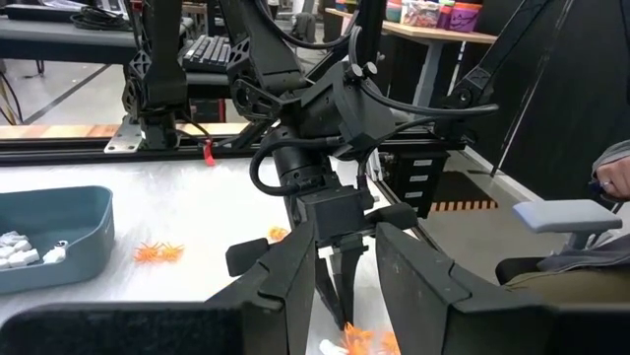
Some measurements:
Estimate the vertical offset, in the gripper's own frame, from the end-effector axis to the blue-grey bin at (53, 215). 10.7cm down
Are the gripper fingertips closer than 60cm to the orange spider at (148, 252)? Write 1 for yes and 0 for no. 1
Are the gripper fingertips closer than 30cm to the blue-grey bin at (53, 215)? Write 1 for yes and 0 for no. 0
